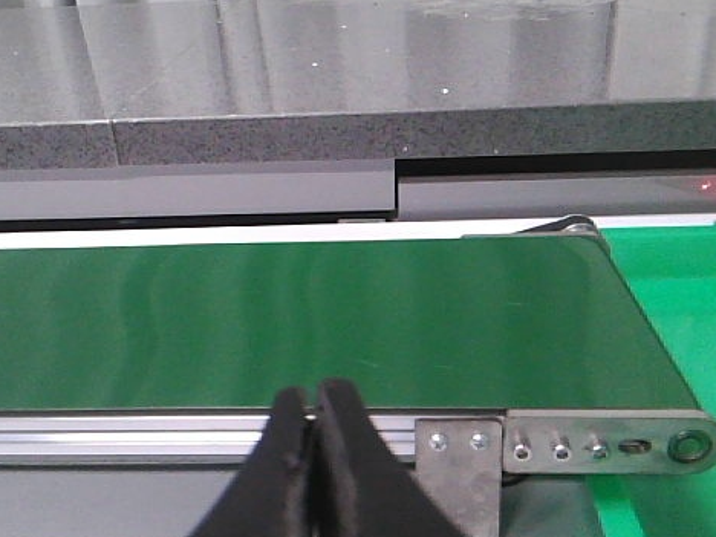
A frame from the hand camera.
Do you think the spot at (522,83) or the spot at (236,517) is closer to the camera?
The spot at (236,517).

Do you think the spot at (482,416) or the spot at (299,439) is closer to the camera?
The spot at (299,439).

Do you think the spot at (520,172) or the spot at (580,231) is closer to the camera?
The spot at (580,231).

